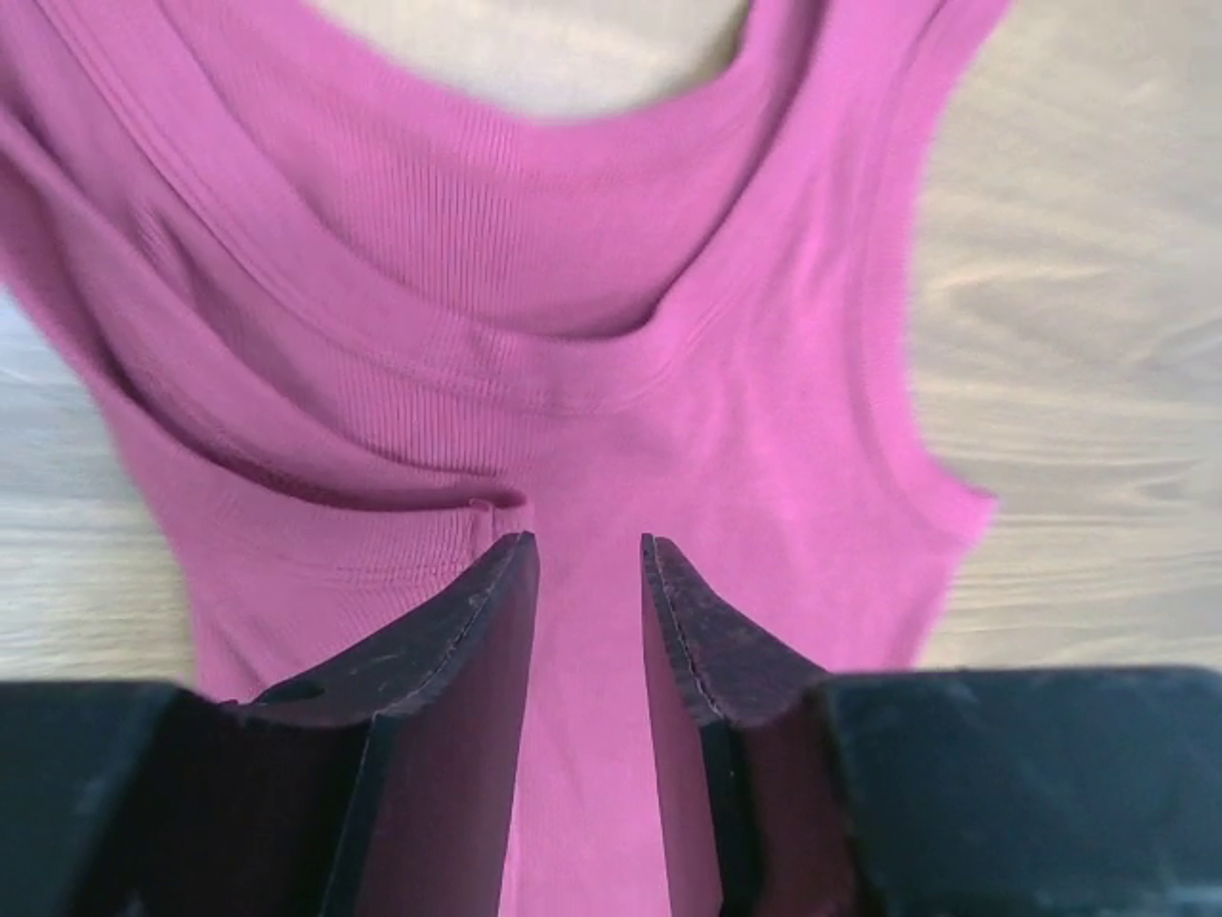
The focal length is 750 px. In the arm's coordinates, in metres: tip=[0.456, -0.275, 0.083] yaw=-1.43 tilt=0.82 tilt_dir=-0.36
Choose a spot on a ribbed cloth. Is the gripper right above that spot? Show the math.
Ribbed cloth: pixel (384, 323)
Spot straight below the gripper: (485, 487)
Gap right in the image ≈ -0.025 m
Gap up in the image ≈ 0.045 m
Image right, in the arm's axes = (cos(yaw), sin(yaw)) = (cos(-1.43), sin(-1.43)) = (0.140, -0.990)
Image up, in the arm's axes = (-sin(yaw), cos(yaw)) = (0.990, 0.140)
Move = gap right × image right + gap up × image up = -0.025 × (0.140, -0.990) + 0.045 × (0.990, 0.140) = (0.041, 0.031) m
Goal = tip + move = (0.456, -0.275) + (0.041, 0.031) = (0.497, -0.244) m
Length of the move = √(0.041² + 0.031²) = 0.051 m
Lined up (within 0.02 m)? 0.051 ≥ 0.02, so no
